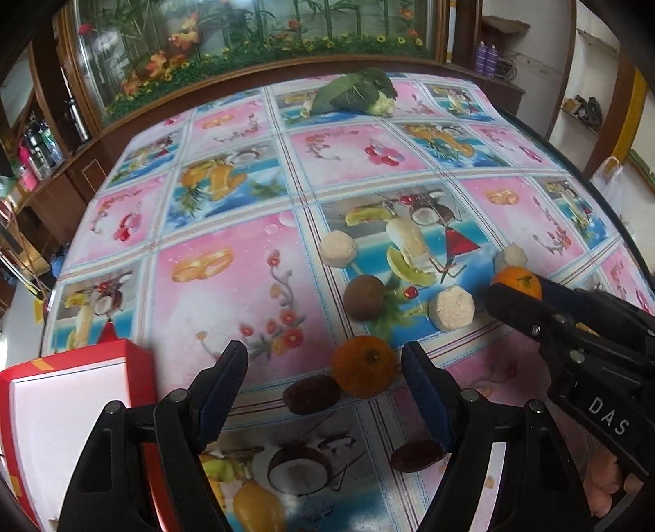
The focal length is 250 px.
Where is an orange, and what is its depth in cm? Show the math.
Pixel: (364, 362)
Opposite edges: (338, 384), (390, 348)
Size in the image = √((390 - 338)² + (384 - 348)²) = 63 px
Actual size ≈ 2.9 cm
Distance from the camera = focal length · actual size / size in the image = 250 · 2.9 / 63 = 11.5 cm
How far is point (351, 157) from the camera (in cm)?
24.3
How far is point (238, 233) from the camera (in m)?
0.189
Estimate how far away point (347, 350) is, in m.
0.113
